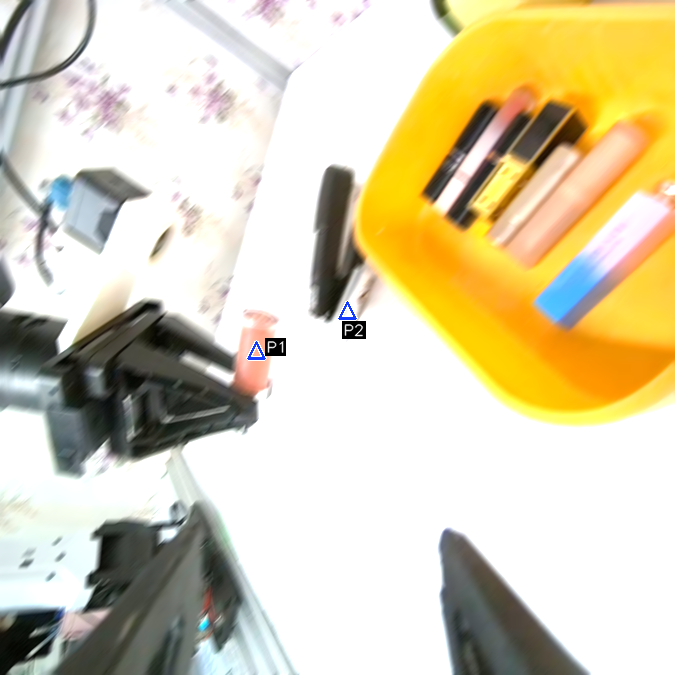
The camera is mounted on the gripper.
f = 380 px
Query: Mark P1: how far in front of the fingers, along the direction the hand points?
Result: 12.6 cm
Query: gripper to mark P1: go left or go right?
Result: left
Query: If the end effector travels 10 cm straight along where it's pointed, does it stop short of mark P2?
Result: yes
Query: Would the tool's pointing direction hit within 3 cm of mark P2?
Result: no
